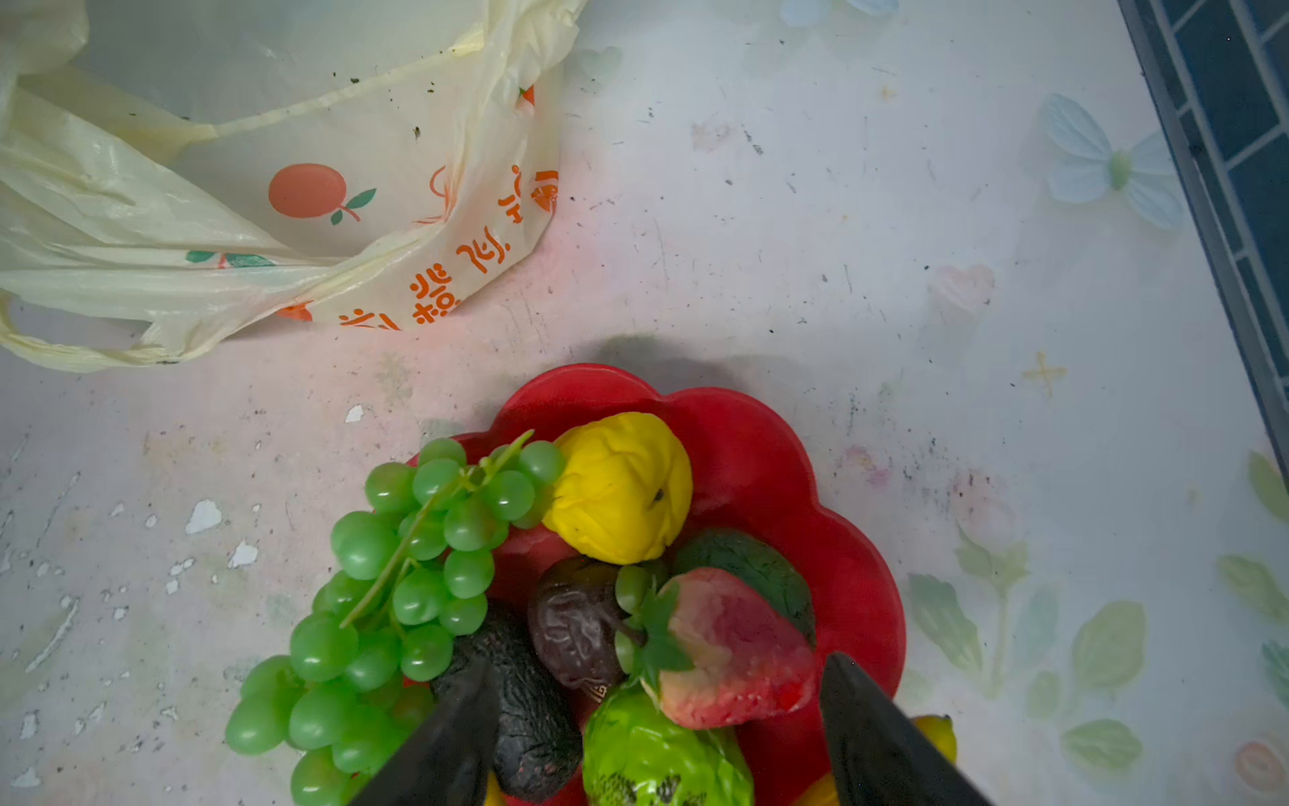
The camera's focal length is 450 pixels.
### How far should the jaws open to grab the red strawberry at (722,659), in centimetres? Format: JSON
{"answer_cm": 5.1}

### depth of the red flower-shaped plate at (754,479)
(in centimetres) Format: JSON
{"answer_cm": 23.6}

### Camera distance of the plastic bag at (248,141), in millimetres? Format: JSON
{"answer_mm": 335}

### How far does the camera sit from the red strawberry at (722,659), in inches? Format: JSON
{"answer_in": 5.8}

